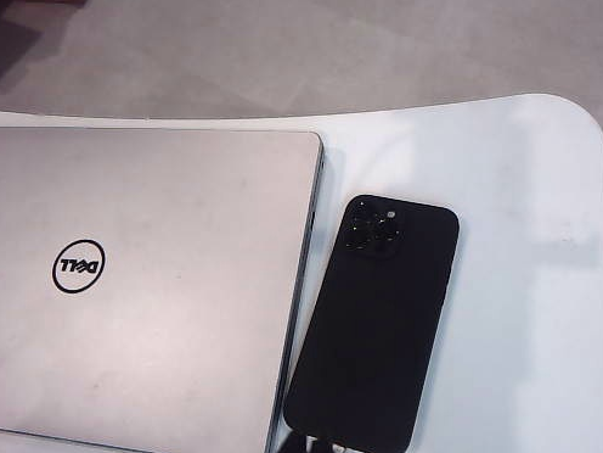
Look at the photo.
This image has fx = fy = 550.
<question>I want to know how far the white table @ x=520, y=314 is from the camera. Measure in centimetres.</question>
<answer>Close to 34.9 cm.</answer>
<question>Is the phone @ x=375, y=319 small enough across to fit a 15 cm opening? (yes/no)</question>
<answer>yes</answer>
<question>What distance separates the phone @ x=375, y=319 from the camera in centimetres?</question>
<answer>Around 34.6 cm.</answer>
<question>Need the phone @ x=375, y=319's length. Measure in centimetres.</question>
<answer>16.4 cm.</answer>
